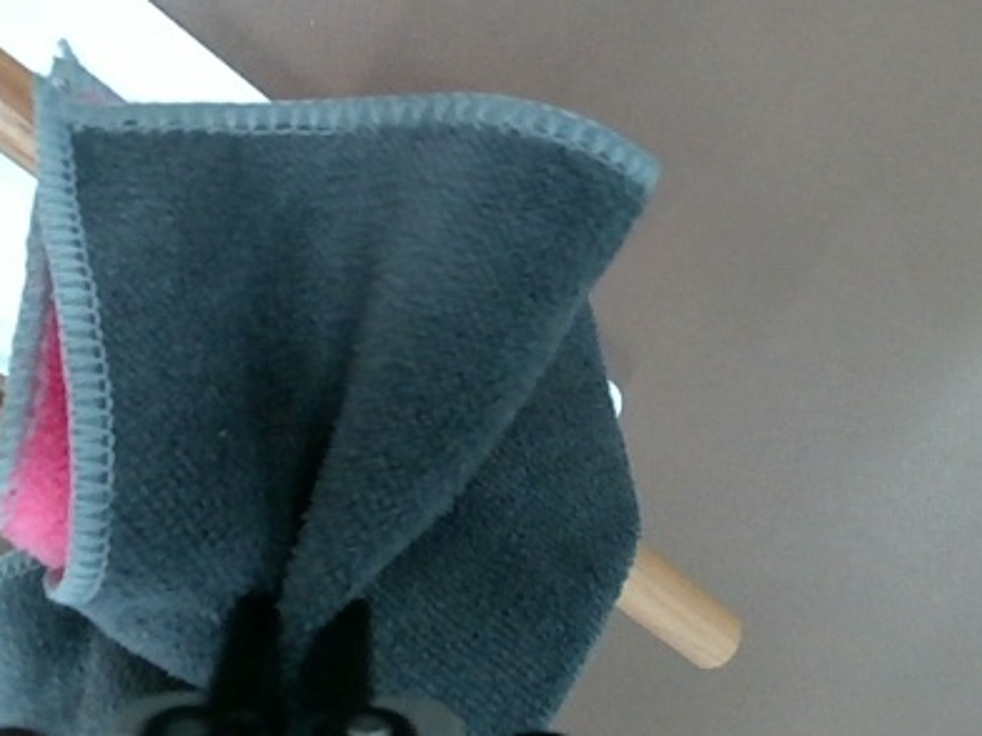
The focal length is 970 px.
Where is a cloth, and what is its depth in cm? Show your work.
Location: (309, 379)
Edge pixels: (5, 399), (626, 460)
Size in the image = √((626 - 5)² + (460 - 399)²) = 624 px
Actual size ≈ 10.6 cm
Depth = focal length · actual size / size in the image = 970 · 10.6 / 624 = 16.5 cm
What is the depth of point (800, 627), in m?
0.360
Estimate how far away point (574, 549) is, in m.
0.164
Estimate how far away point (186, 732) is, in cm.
11.6
